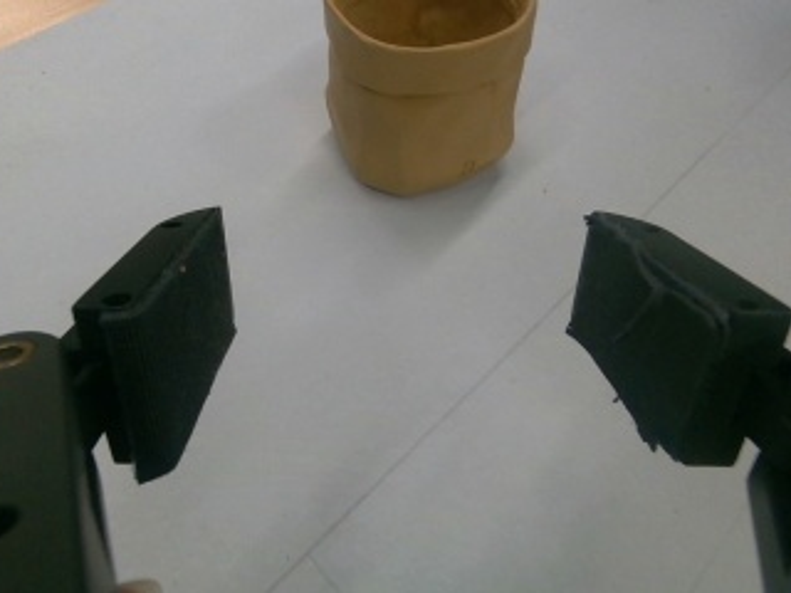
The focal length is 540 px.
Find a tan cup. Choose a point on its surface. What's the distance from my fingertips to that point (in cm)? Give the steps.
Where the fingertips would meet: pixel (392, 273), depth ≈ 10.8 cm
Tan cup: pixel (426, 85), depth ≈ 18.8 cm
Ahead = object depth − fingertip depth = 18.8 − 10.8 = 8.0 cm
Right of the fingertips ≈ 1.6 cm
Down from the fingertips ≈ -7.0 cm
Distance = √(ahead² + right² + down²) = √(8.0² + 1.6² + (-7.0)²) = 10.7 cm
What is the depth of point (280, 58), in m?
0.289
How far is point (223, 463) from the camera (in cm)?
18.5
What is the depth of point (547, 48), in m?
0.299
